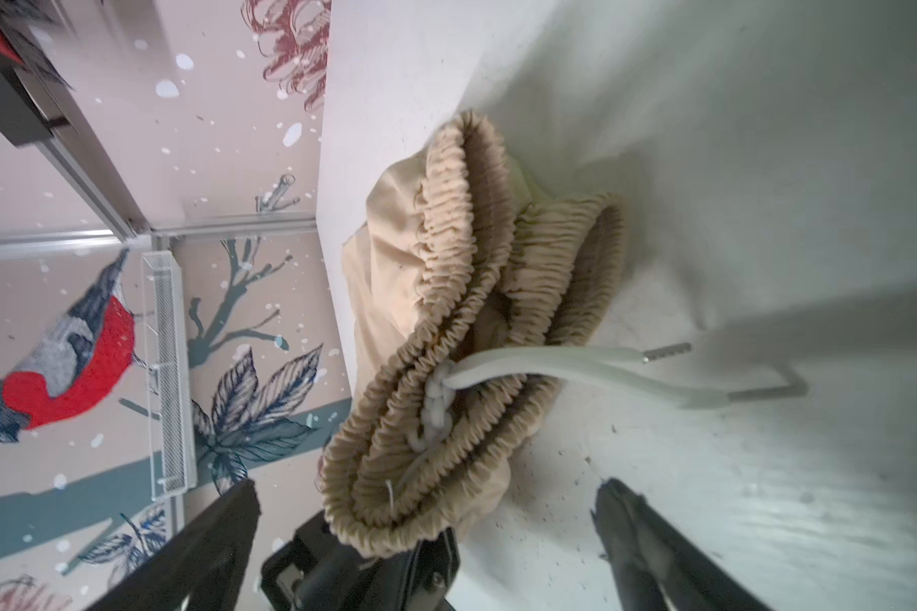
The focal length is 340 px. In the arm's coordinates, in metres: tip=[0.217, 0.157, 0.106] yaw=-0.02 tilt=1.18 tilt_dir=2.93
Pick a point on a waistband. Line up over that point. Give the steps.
Waistband: pixel (470, 317)
Going straight down, the gripper lands at: (654, 411)
Gap right in the picture ≈ -0.024 m
Gap up in the picture ≈ 0.038 m
Picture right, in the arm's axes = (cos(yaw), sin(yaw)) = (cos(-0.02), sin(-0.02)) = (1.000, -0.020)
Picture up, in the arm's axes = (-sin(yaw), cos(yaw)) = (0.020, 1.000)
Move = gap right * picture right + gap up * picture up = -0.024 * (1.000, -0.020) + 0.038 * (0.020, 1.000) = (-0.023, 0.038) m
Target = tip + move = (0.217, 0.157) + (-0.023, 0.038) = (0.194, 0.195) m
Distance to move = sqrt((-0.023)^2 + 0.038^2) = 0.044 m
Lined up before the move (within 0.02 m)? 0.044 >= 0.02, so no
